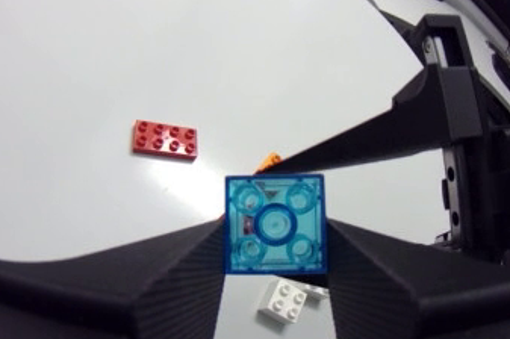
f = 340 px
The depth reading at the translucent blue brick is 4 inches.
